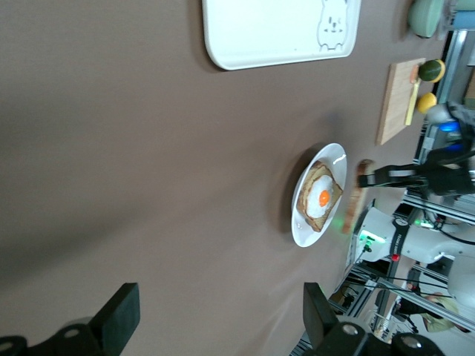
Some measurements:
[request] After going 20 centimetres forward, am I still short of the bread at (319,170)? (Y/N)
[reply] Y
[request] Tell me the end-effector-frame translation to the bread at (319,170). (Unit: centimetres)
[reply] right: 16.3 centimetres, then up: 4.9 centimetres, then forward: 39.8 centimetres
